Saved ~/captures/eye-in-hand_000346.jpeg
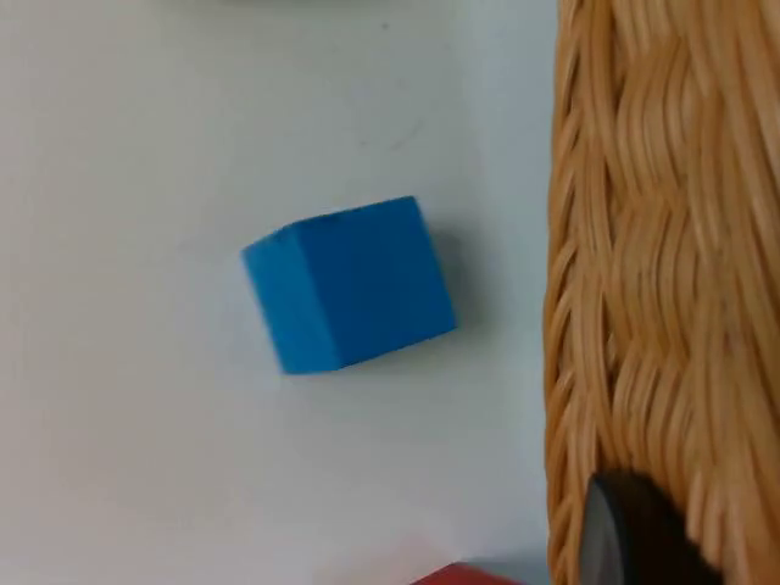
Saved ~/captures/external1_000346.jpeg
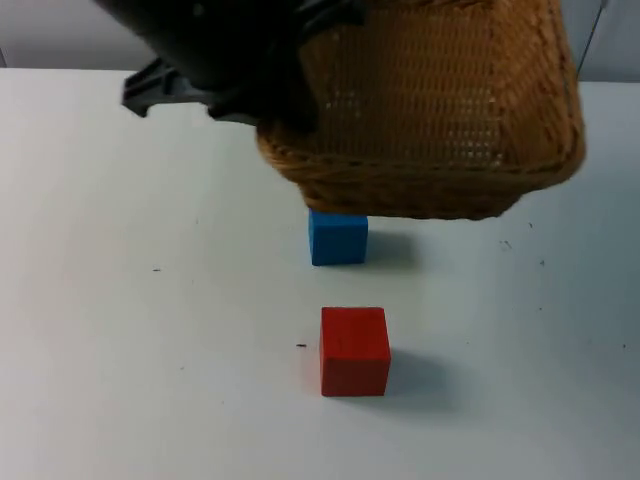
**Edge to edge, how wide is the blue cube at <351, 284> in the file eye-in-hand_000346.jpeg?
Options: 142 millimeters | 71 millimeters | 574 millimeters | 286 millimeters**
71 millimeters

